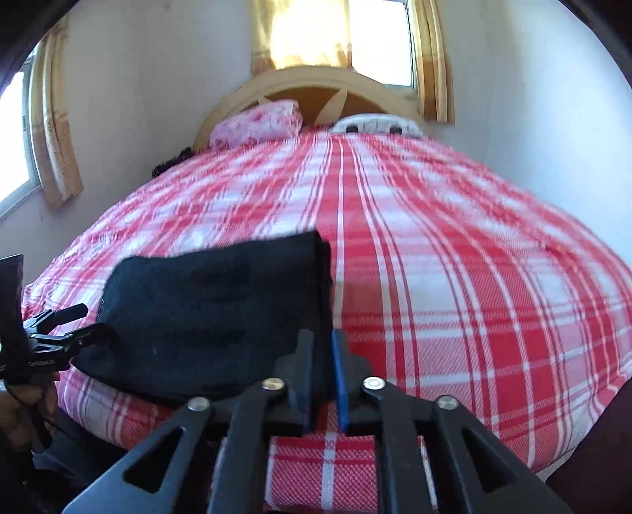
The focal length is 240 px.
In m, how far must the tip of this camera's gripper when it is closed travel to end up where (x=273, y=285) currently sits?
0.059

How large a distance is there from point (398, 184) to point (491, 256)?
0.336 m

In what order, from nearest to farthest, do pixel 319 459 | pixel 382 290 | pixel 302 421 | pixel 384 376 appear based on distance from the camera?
pixel 302 421 → pixel 319 459 → pixel 384 376 → pixel 382 290

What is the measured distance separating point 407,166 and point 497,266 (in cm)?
54.9

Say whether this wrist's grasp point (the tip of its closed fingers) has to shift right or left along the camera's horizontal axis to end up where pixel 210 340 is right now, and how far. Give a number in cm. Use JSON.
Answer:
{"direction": "left", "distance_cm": 7.8}

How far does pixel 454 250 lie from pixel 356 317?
144 millimetres

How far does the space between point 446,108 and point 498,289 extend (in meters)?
1.816

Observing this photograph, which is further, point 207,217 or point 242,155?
point 242,155

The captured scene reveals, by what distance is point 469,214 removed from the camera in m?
0.362

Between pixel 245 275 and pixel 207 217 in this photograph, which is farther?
pixel 207 217

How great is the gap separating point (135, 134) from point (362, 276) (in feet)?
7.433

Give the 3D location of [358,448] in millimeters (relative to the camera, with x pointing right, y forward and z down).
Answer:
(26, 127, 116)

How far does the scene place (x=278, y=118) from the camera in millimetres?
1152

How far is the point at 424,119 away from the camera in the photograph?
1.462 m

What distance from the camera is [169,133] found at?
5.129ft

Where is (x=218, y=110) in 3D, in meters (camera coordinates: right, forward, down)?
(-0.785, 1.472, -1.260)

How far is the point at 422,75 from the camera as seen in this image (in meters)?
1.220

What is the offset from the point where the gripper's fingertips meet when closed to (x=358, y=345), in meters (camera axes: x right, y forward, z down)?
(0.029, 0.046, 0.019)

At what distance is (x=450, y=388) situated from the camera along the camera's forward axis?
0.464 ft

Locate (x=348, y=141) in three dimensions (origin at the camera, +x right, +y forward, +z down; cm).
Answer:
(14.1, 102.3, -61.5)

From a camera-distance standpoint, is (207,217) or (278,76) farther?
(278,76)

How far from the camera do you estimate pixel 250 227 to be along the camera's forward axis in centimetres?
37.4

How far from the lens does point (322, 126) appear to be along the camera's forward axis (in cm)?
154.3

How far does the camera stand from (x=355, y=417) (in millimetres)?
63

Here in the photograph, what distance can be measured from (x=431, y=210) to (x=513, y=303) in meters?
0.236

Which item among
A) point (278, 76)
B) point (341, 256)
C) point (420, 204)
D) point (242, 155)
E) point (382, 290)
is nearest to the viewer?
point (382, 290)

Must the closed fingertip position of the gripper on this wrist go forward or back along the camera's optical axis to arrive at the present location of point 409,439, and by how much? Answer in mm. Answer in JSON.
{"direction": "back", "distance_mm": 80}
